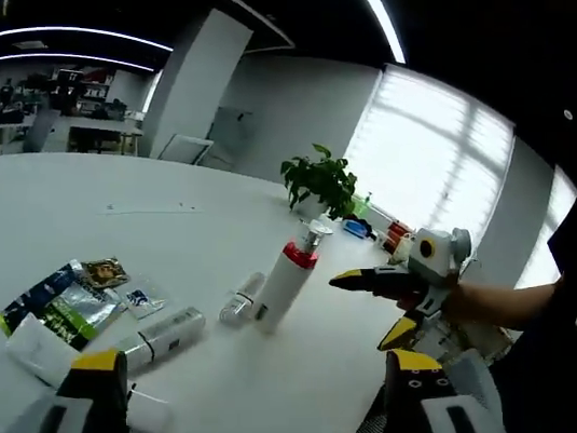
**Question:** A scan reads the image's pixels row by row starting from the top. Which does it reach first, the potted plant or the small white bottle located at column 293, row 268?
**Answer:** the potted plant

**Question:** Suppose a depth sensor read the small white bottle located at column 293, row 268 as exactly as far away as the potted plant, and the reading for the potted plant was accurate. Was the reading for the small white bottle located at column 293, row 268 too high or too low?
**Answer:** too high

**Question:** Would the potted plant need a longer hook than the small white bottle located at column 293, row 268 to pull it in to the camera?
**Answer:** yes

